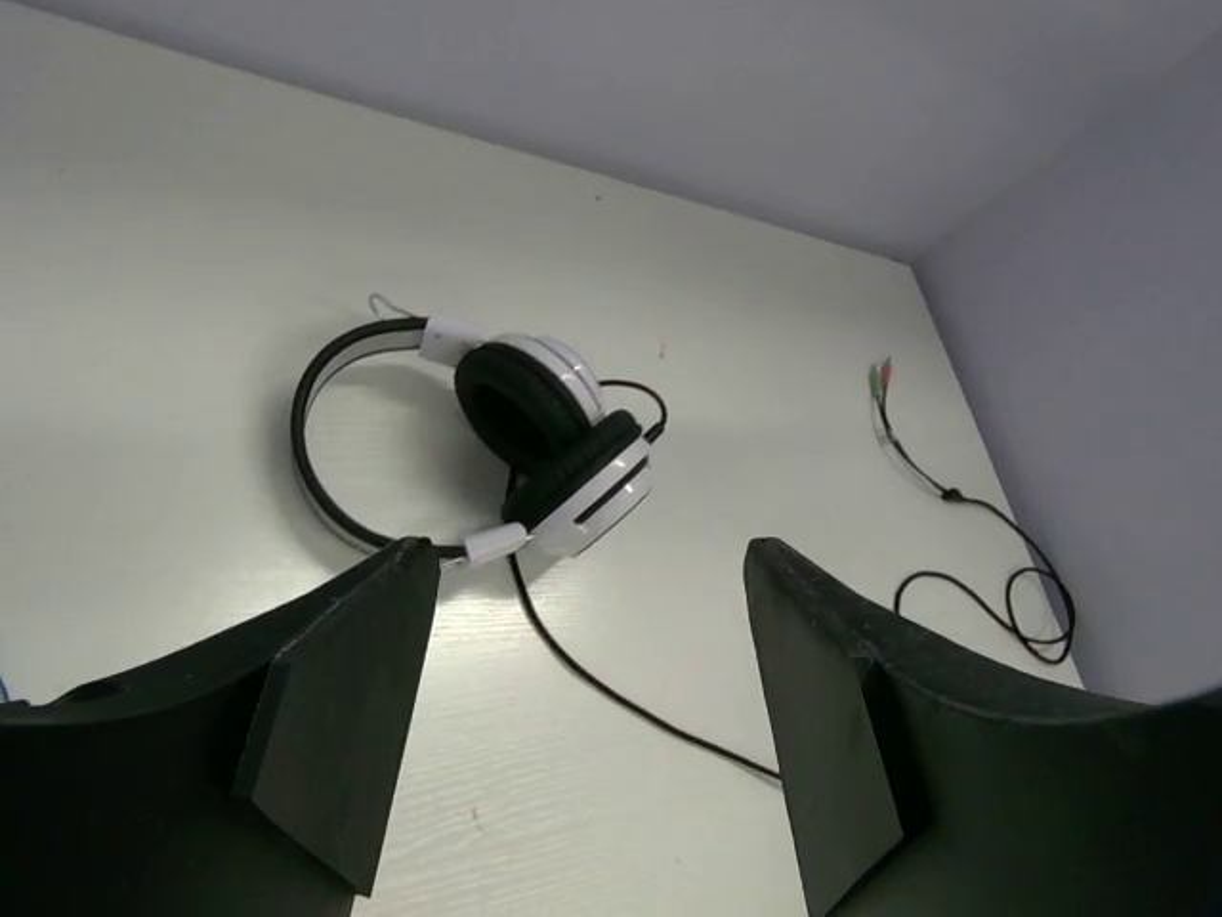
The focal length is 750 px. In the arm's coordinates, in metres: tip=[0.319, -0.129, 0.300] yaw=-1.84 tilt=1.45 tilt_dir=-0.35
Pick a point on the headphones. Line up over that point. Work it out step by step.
Headphones: pixel (527, 392)
Going straight down, the gripper lands at: (300, 765)
Error right in the picture ≈ 0.070 m
Error up in the picture ≈ 0.195 m
Picture right, in the arm's axes = (cos(yaw), sin(yaw)) = (cos(-1.84), sin(-1.84)) = (-0.266, -0.964)
Picture up, in the arm's axes = (-sin(yaw), cos(yaw)) = (0.964, -0.266)
Move = error right × picture right + error up × picture up = 0.070 × (-0.266, -0.964) + 0.195 × (0.964, -0.266) = (0.169, -0.119) m
Goal = tip + move = (0.319, -0.129) + (0.169, -0.119) = (0.488, -0.248) m
Distance to move = √(0.169² + (-0.119)²) = 0.207 m
Lined up already (within 0.02 m)? 0.207 ≥ 0.02, so no
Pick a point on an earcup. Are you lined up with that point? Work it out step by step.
Earcup: pixel (558, 478)
Going straight down, the gripper lands at: (300, 765)
Error right in the picture ≈ 0.094 m
Error up in the picture ≈ 0.148 m
Picture right, in the arm's axes = (cos(yaw), sin(yaw)) = (cos(-1.84), sin(-1.84)) = (-0.266, -0.964)
Picture up, in the arm's axes = (-sin(yaw), cos(yaw)) = (0.964, -0.266)
Move = error right × picture right + error up × picture up = 0.094 × (-0.266, -0.964) + 0.148 × (0.964, -0.266) = (0.118, -0.130) m
Goal = tip + move = (0.319, -0.129) + (0.118, -0.130) = (0.437, -0.259) m
Distance to move = √(0.118² + (-0.130)²) = 0.176 m
Lined up (within 0.02 m)? 0.176 ≥ 0.02, so no
